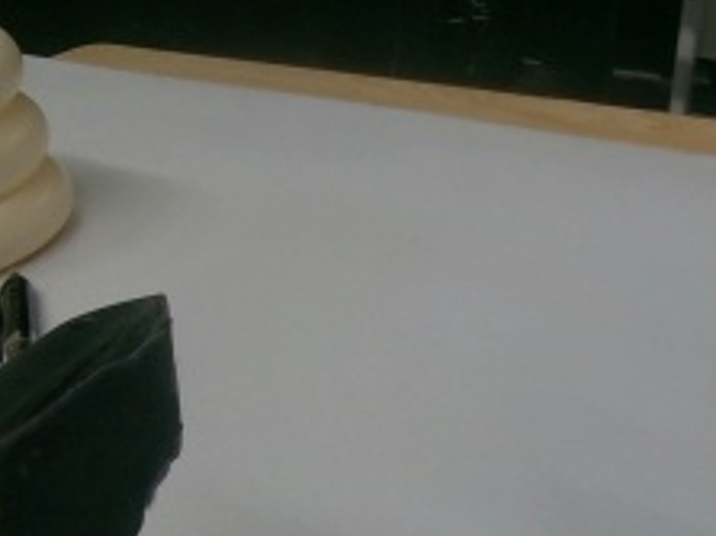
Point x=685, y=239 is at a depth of 12 inches.
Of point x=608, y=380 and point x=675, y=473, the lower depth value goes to point x=675, y=473.
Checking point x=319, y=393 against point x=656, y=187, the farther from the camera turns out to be point x=656, y=187.
